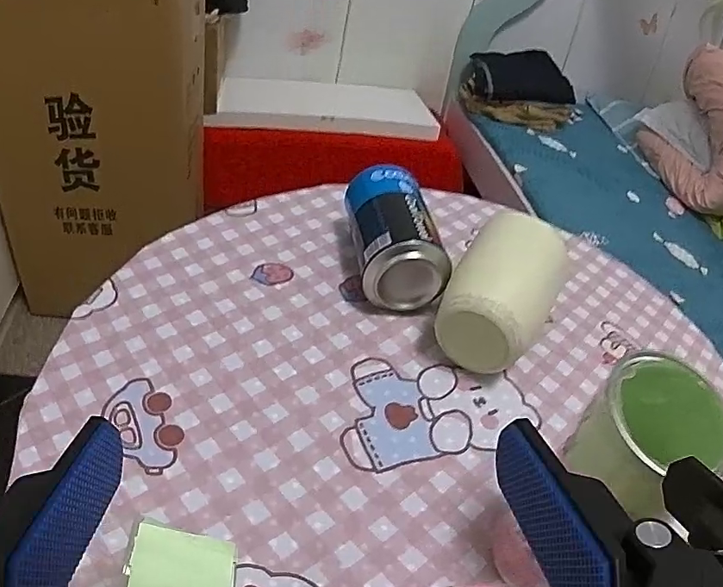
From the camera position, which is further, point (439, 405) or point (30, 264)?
point (30, 264)

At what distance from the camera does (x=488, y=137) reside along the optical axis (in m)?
1.410

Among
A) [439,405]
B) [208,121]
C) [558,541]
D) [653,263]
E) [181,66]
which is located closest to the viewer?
[558,541]

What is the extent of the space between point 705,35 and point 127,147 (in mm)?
2062

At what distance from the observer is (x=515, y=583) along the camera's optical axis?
0.784 ft

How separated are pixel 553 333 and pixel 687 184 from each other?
124.3cm

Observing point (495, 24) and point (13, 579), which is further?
point (495, 24)

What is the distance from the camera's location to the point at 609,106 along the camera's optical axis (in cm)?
166.9

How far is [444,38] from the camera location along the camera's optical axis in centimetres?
155.5

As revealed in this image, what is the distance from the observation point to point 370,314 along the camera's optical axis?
388 millimetres

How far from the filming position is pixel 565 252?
1.224ft

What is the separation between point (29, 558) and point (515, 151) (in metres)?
1.414

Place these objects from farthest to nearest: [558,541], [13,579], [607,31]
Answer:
[607,31] > [558,541] > [13,579]

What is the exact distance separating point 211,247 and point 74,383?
0.165m

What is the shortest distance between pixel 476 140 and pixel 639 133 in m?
0.584

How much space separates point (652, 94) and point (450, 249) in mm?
1814

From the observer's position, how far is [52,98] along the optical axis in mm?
830

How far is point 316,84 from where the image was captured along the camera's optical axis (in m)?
1.576

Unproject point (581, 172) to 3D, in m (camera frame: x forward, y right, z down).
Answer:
(1.317, 0.597, -0.318)

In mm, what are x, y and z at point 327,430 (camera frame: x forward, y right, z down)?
(307, -20, 81)

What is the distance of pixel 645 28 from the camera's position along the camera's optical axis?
155.4 cm

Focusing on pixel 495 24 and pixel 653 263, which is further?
pixel 495 24

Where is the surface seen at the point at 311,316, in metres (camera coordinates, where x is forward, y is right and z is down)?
(0.376, -0.035, 0.016)
